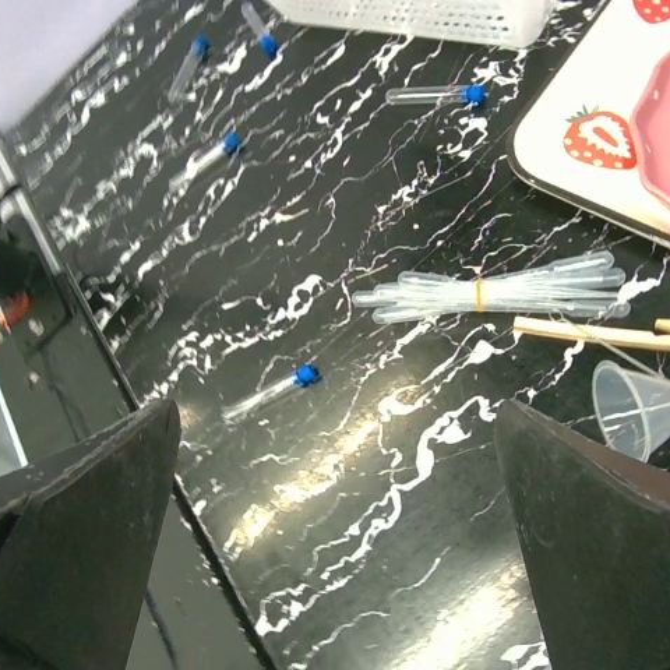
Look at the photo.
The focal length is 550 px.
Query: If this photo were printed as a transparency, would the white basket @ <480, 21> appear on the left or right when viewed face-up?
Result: right
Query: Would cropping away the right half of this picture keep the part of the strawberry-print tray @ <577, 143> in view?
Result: no
